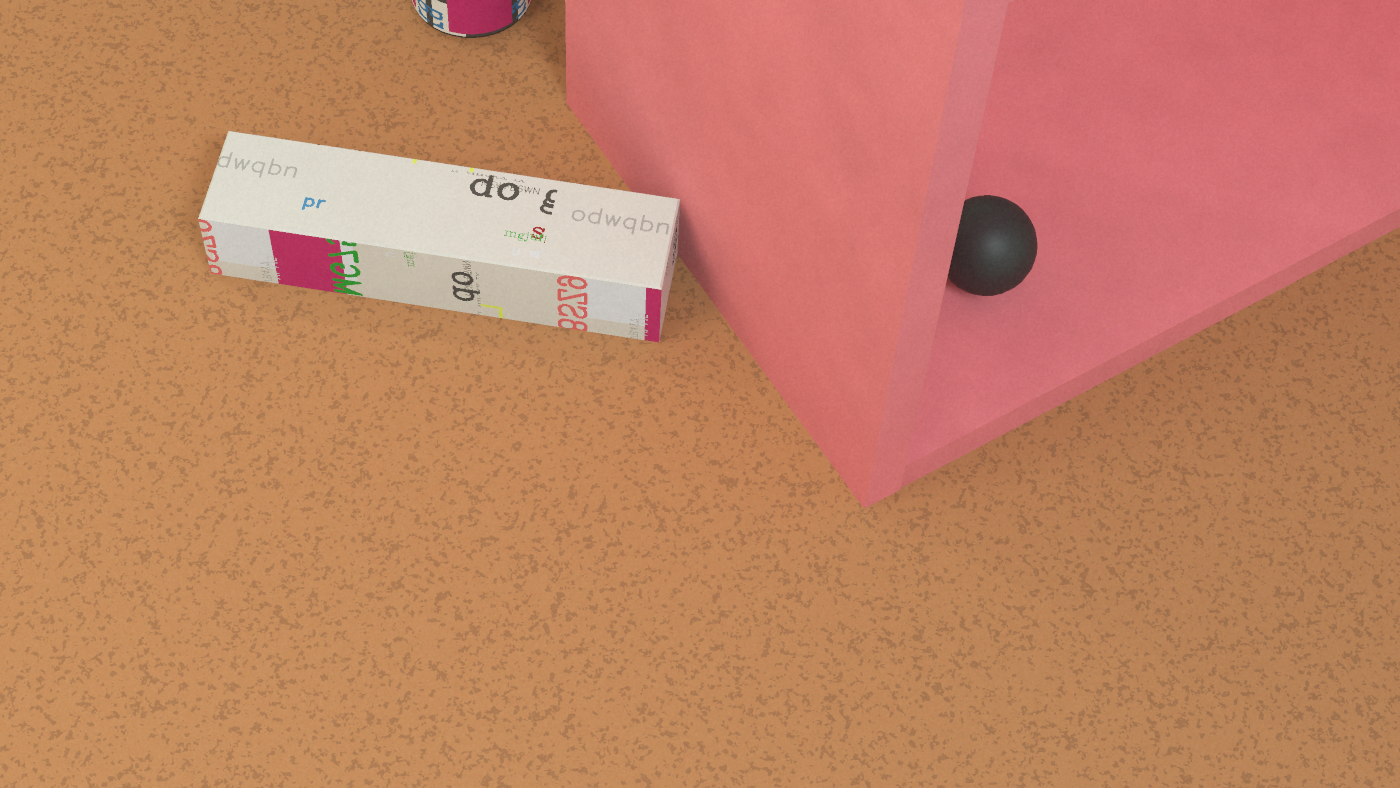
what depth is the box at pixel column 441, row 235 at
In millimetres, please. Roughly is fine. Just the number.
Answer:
917
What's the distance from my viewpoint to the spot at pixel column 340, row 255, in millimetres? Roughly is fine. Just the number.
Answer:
923
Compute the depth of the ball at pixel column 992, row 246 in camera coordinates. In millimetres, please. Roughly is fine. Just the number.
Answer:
907
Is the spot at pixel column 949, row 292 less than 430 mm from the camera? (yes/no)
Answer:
no
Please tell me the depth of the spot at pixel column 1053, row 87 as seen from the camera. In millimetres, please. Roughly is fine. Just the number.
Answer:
998
